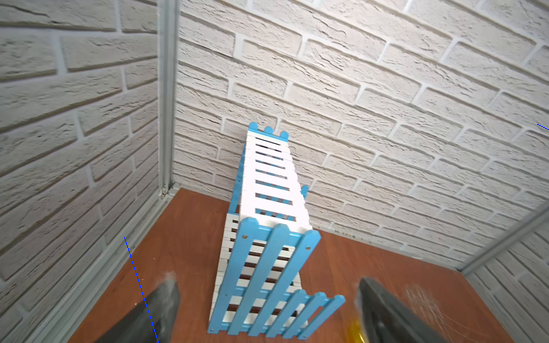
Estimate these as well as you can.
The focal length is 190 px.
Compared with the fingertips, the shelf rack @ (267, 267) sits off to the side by 3 mm to the left.
